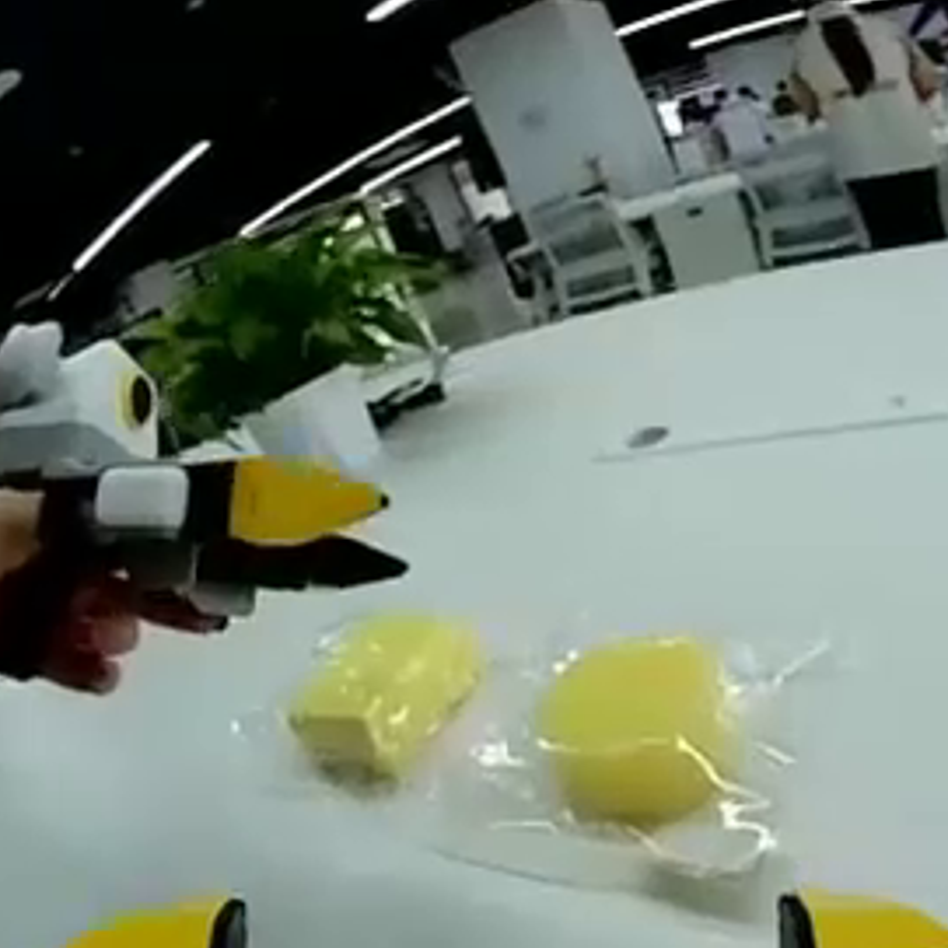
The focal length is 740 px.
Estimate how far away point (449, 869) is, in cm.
29.6
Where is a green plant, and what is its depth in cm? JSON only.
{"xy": [292, 306], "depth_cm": 77.6}
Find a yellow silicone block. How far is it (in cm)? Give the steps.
Position in the image: (634, 725)
Endpoints: (550, 758), (728, 707)
Apparent size = sqrt((728 - 550)^2 + (758 - 707)^2) = 185 px
Real size ≈ 7.0 cm
Distance = focal length * real size / apparent size = 740 * 7.0 / 185 = 28.0 cm
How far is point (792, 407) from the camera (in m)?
0.548
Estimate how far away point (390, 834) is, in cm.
32.9
